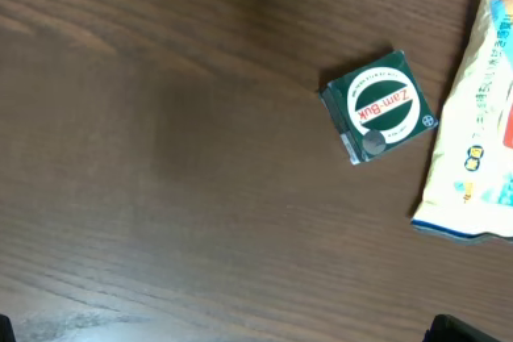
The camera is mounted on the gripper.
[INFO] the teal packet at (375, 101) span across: 6.6 cm
